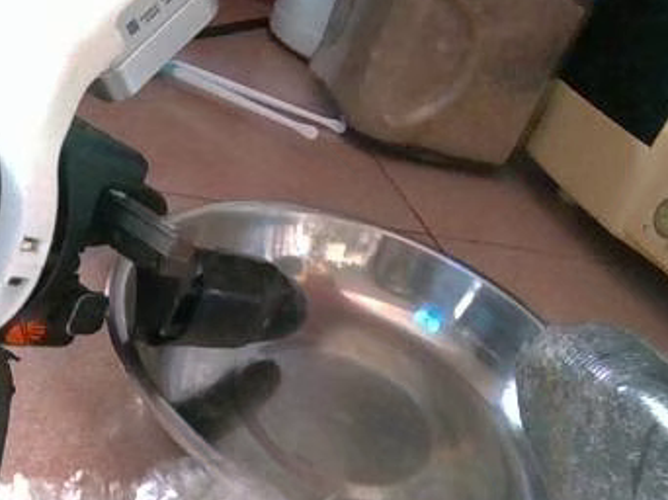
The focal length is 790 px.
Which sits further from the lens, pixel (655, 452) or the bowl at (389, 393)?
bowl at (389, 393)

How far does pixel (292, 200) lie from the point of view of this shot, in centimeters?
38.5

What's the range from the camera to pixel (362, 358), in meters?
0.293

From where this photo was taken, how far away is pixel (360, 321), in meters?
0.311

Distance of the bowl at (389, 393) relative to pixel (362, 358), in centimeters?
1.8

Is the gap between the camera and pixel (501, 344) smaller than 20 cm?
no

